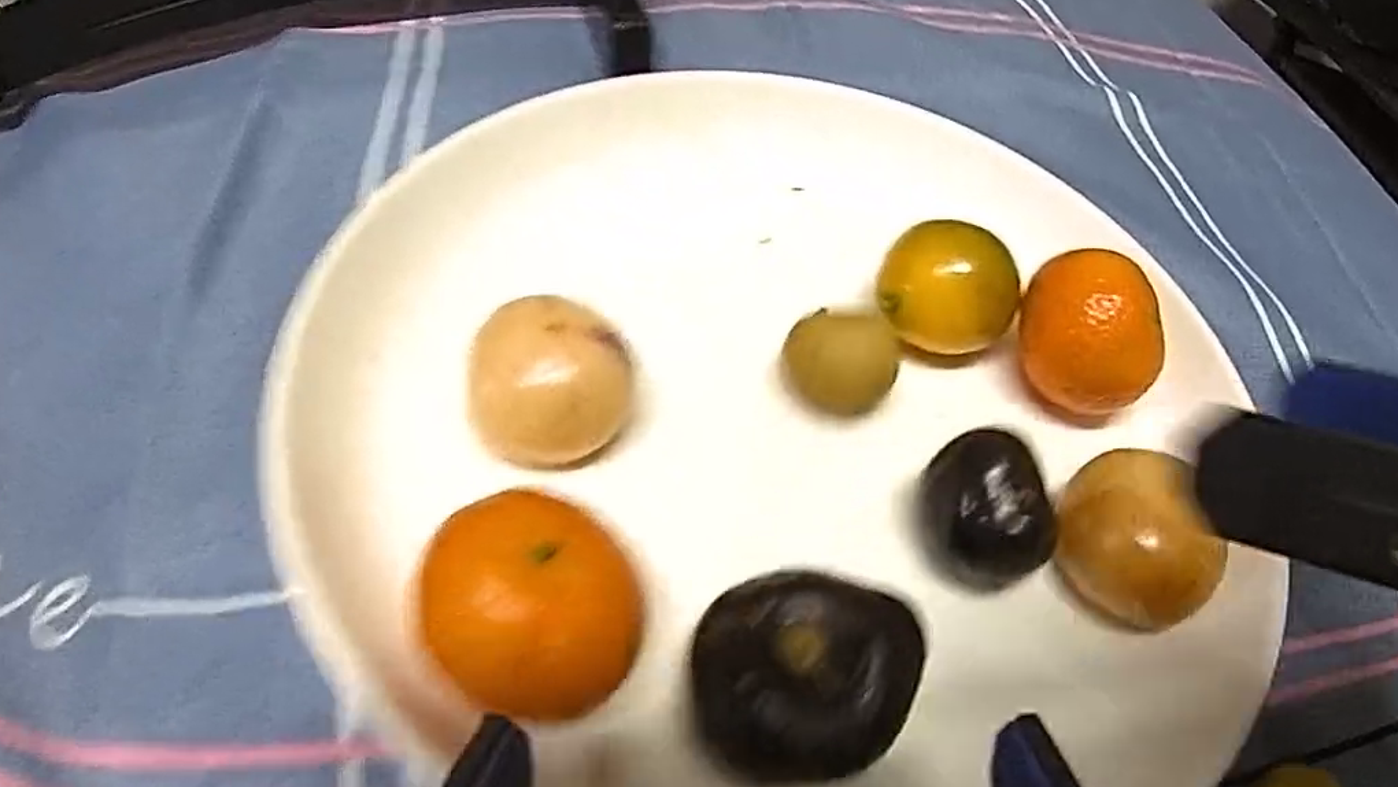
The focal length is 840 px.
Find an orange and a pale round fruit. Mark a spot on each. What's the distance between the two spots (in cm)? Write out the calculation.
Orange: at (525, 592), depth ~ 14.0 cm
Pale round fruit: at (548, 364), depth ~ 17.8 cm
Offset across the image ~ 4.6 cm
Depth offset = 17.8 - 14.0 = 3.8 cm
Distance = sqrt(offset across the image**2 + depth offset**2) = sqrt(4.6**2 + 3.8**2) = 6.0 cm
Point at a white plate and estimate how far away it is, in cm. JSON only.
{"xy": [701, 209], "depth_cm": 25.2}
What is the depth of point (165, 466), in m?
0.183
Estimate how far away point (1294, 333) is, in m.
0.274
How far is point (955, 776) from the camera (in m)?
0.173
